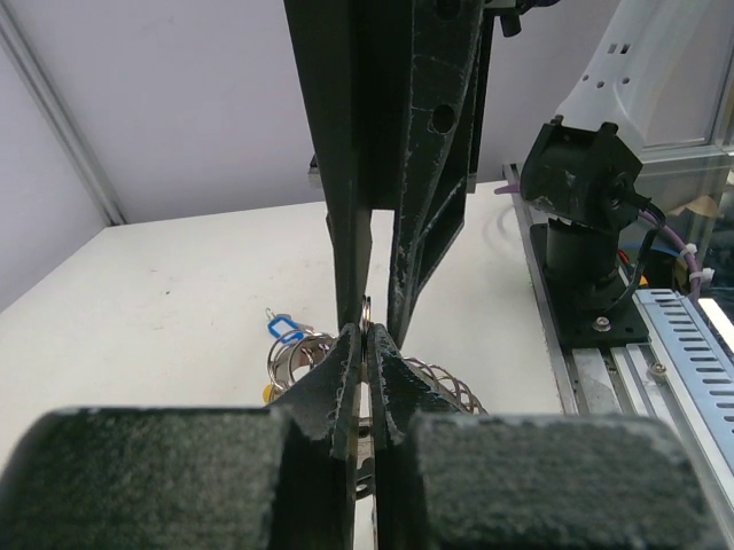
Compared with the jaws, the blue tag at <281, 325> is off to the left.
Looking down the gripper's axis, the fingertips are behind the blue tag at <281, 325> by 18.1 centimetres.
